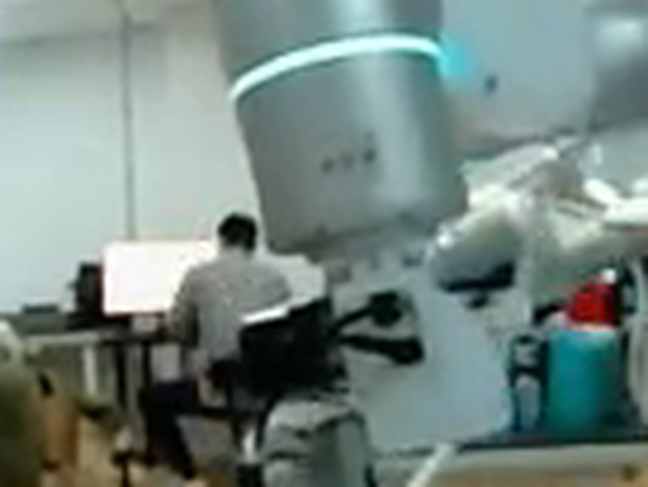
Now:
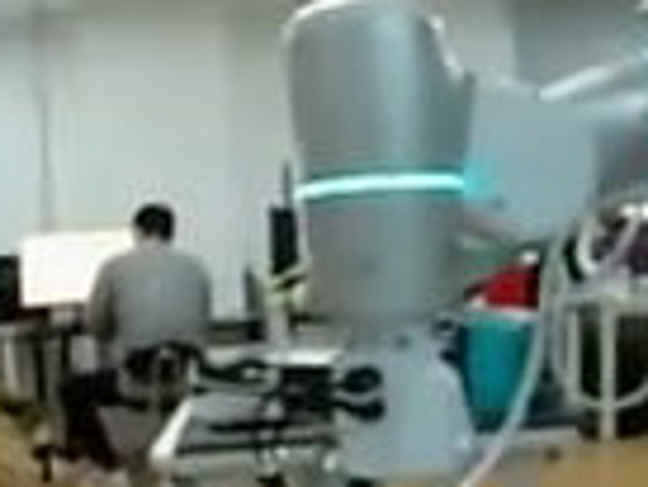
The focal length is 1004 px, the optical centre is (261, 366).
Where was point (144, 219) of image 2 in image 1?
[227, 230]
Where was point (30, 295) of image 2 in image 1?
[112, 302]
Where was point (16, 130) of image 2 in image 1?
[100, 139]
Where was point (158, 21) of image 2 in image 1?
hidden
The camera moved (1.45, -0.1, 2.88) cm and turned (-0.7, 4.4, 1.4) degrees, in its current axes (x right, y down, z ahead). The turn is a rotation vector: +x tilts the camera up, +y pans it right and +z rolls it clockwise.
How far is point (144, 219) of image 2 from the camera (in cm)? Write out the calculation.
Match in image 1: (227, 230)
Lens distortion: small
Without the rotation = (227, 230) rotated by (0.7, -4.4, -1.4) degrees = (146, 218)
Disparity in x = 146 − 144 = 2 px, too small to triangulate
Depth ≈ 417.6 cm
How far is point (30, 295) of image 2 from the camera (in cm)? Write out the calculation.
Match in image 1: (112, 302)
Lens distortion: small
Without the rotation = (112, 302) rotated by (0.7, -4.4, -1.4) degrees = (30, 293)
Disparity in y = 293 − 295 = -2 px, too small to triangulate
Depth ≈ 494.0 cm
